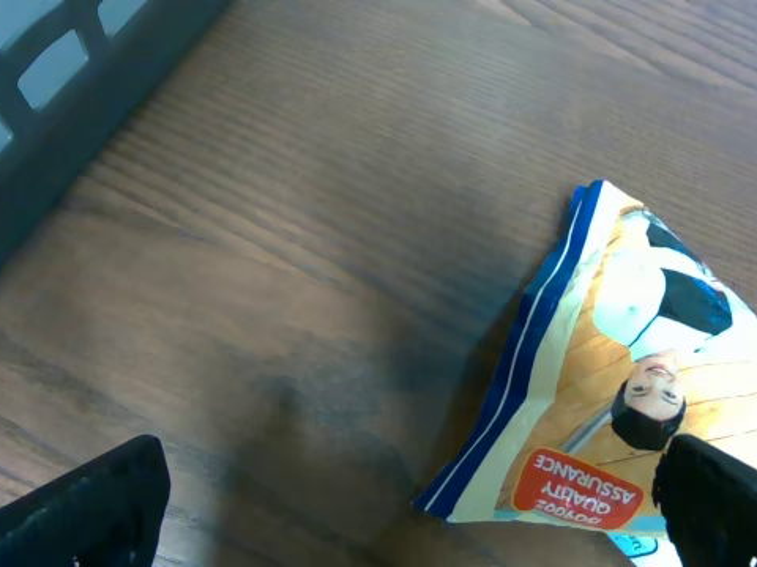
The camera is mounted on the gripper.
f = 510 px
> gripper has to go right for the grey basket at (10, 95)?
no
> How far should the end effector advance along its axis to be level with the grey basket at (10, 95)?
about 88 mm
